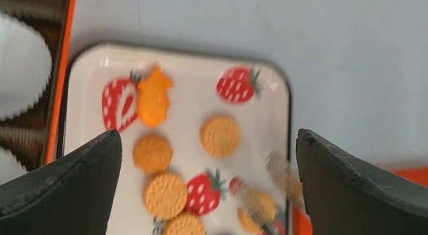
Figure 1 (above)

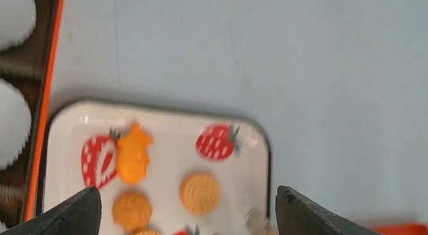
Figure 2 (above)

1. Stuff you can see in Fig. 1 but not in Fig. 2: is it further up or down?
down
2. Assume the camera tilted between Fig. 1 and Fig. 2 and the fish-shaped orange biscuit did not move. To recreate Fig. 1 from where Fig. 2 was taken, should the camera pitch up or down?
down
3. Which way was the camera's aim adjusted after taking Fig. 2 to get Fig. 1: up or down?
down
